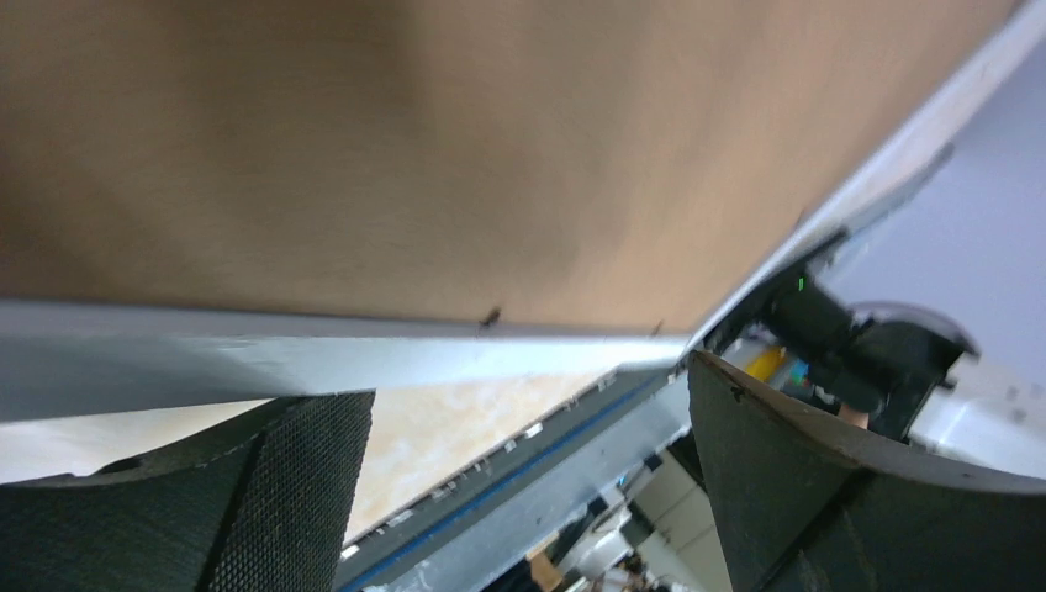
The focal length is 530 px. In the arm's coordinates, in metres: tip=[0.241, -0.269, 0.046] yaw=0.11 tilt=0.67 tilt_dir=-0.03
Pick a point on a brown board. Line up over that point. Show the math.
Brown board: at (233, 165)
Going straight down, the gripper lands at: (484, 310)
Gap right in the picture: about -0.040 m
Gap up in the picture: about 0.080 m
Picture right, in the arm's axes = (cos(yaw), sin(yaw)) = (cos(0.11), sin(0.11)) = (0.994, 0.110)
Picture up, in the arm's axes = (-sin(yaw), cos(yaw)) = (-0.110, 0.994)
Move = gap right * picture right + gap up * picture up = -0.040 * (0.994, 0.110) + 0.080 * (-0.110, 0.994) = (-0.049, 0.075) m
Goal = tip + move = (0.241, -0.269) + (-0.049, 0.075) = (0.192, -0.194) m
Length of the move = sqrt((-0.049)^2 + 0.075^2) = 0.090 m
Lined up before the move (within 0.02 m)? 0.090 >= 0.02, so no
